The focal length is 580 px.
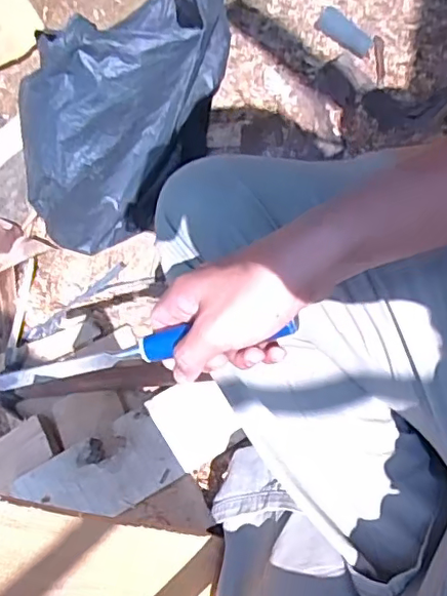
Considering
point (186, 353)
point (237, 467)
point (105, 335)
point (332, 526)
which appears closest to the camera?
point (186, 353)

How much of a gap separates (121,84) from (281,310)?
42.8cm

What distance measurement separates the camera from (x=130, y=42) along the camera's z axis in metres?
0.657

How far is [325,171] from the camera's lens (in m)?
0.482

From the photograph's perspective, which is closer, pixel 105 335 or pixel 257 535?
pixel 257 535

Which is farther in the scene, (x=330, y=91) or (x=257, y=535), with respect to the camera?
(x=330, y=91)

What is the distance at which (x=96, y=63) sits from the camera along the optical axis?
659 millimetres

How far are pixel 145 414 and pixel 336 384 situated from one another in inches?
9.76

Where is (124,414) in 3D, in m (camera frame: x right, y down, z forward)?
(-0.109, 0.133, 0.648)

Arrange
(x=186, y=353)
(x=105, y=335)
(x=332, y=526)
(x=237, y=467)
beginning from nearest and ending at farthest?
1. (x=186, y=353)
2. (x=332, y=526)
3. (x=237, y=467)
4. (x=105, y=335)

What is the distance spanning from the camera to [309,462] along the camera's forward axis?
51.7 cm

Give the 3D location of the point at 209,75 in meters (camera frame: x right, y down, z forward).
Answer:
(-0.013, -0.250, 0.706)

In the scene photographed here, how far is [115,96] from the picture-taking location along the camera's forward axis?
67.4 cm

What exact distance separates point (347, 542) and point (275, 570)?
6.9 centimetres

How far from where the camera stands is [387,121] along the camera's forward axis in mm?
750

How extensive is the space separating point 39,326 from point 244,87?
412 mm

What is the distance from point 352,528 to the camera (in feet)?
1.696

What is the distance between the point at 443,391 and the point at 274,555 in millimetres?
215

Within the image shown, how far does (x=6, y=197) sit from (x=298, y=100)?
1.328 feet

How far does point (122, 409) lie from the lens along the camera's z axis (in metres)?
0.651

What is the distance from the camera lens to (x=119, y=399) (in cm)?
65.5

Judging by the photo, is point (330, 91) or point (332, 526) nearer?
point (332, 526)

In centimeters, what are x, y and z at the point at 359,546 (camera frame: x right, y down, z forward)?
(12.5, 22.9, 50.8)
